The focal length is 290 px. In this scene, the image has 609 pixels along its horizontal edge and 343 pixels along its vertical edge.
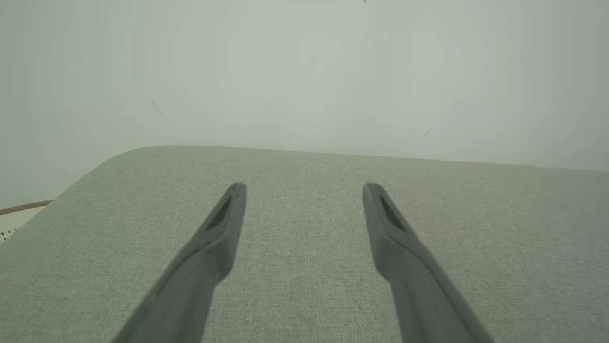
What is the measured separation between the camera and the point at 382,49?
55.7 centimetres

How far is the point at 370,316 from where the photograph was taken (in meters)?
0.22

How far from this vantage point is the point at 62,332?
0.20 metres

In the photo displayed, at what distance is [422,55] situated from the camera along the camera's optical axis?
564mm

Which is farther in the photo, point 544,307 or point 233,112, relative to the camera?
point 233,112

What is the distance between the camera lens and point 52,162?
0.64 metres

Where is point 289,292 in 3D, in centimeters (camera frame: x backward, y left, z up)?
(-23.7, 1.2, -10.0)

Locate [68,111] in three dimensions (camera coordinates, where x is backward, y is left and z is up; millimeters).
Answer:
(-589, 492, 126)

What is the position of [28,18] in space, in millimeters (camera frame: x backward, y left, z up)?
(-510, 508, 282)

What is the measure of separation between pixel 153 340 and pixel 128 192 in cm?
35.8

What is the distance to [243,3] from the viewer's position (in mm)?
517

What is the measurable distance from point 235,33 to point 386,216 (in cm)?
54.5

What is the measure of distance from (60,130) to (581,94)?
3.662 ft

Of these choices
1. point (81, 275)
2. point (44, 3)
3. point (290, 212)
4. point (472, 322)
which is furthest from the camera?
point (44, 3)

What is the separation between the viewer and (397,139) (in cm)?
64.0

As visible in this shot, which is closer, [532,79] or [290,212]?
[290,212]

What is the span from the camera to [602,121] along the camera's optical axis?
2.062 ft

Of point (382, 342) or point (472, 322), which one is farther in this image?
point (382, 342)

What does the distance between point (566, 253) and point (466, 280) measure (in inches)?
5.23

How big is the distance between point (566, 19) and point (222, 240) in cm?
75.5

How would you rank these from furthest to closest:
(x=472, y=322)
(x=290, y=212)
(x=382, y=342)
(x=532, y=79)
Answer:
(x=532, y=79)
(x=290, y=212)
(x=382, y=342)
(x=472, y=322)

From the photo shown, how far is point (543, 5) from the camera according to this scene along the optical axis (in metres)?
0.53

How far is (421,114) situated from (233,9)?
0.42 meters
